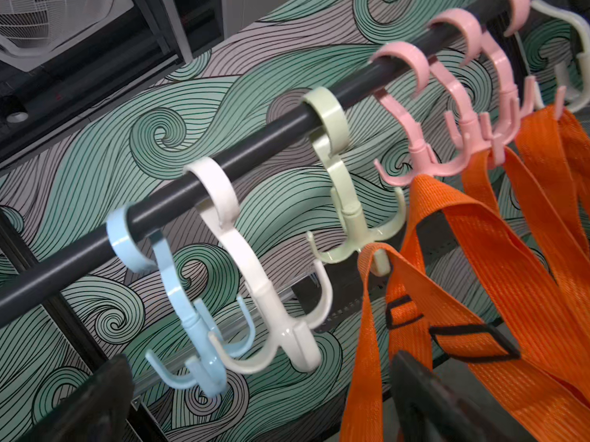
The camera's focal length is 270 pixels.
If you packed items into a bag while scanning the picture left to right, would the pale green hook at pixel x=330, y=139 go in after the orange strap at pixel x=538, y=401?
no
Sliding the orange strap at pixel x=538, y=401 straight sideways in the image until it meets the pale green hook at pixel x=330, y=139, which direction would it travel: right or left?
left
